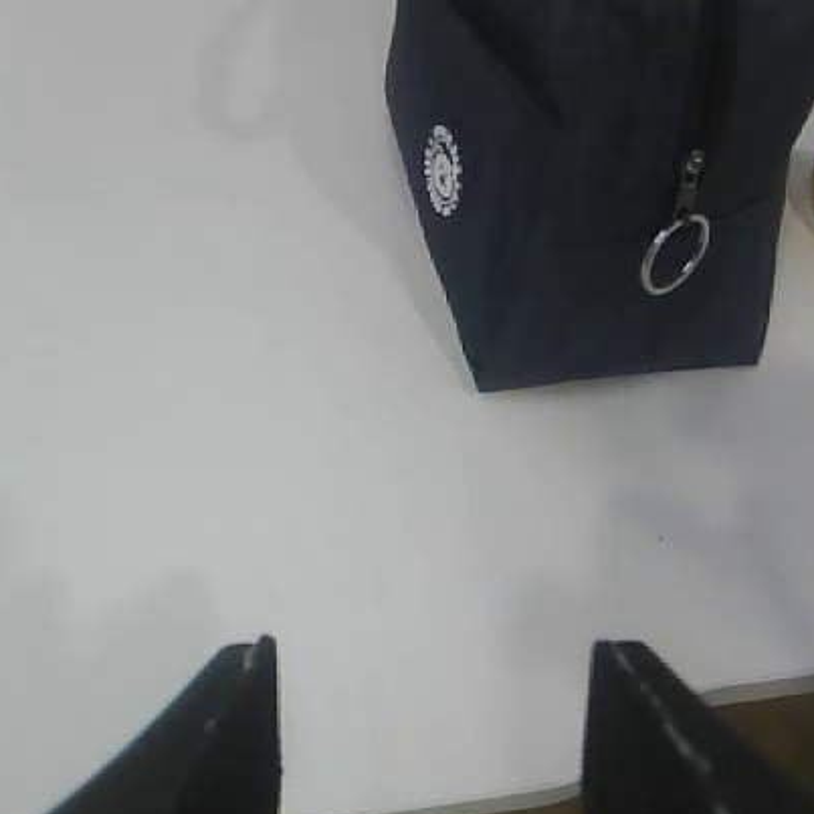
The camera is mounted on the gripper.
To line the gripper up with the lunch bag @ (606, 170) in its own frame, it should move 2.2 in to the right and 1.7 in up.
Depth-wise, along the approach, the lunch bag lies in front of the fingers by 8.8 in.
